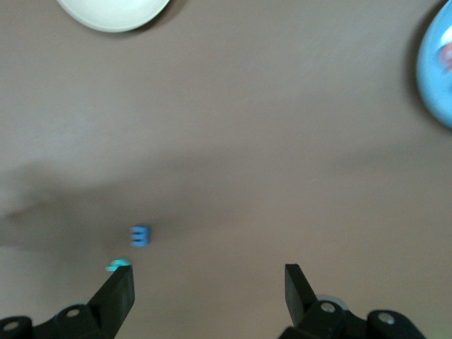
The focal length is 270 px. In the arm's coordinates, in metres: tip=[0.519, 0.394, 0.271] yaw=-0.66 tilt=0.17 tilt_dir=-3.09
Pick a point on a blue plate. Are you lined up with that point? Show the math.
Blue plate: at (435, 52)
Spot straight below the gripper: (241, 168)
Offset right in the picture ≈ 0.257 m
Offset up in the picture ≈ 0.161 m
Picture right, in the arm's axes = (cos(yaw), sin(yaw)) = (cos(-0.66), sin(-0.66)) = (0.790, -0.613)
Picture up, in the arm's axes = (-sin(yaw), cos(yaw)) = (0.613, 0.790)
Move = offset right * picture right + offset up * picture up = 0.257 * (0.790, -0.613) + 0.161 * (0.613, 0.790) = (0.302, -0.030) m
New position = tip + move = (0.519, 0.394) + (0.302, -0.030) = (0.821, 0.364) m
Distance to move = sqrt(0.302^2 + (-0.030)^2) = 0.303 m
Lined up (within 0.02 m)? 0.303 >= 0.02, so no
